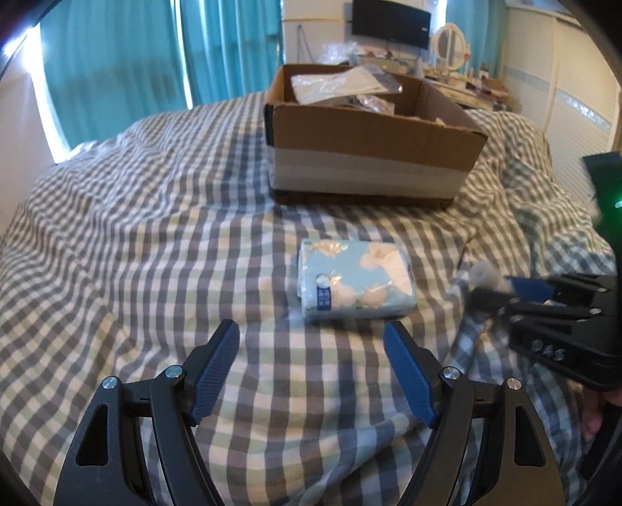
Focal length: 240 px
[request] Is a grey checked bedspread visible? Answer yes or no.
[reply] Yes.
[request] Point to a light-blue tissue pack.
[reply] (x=356, y=284)
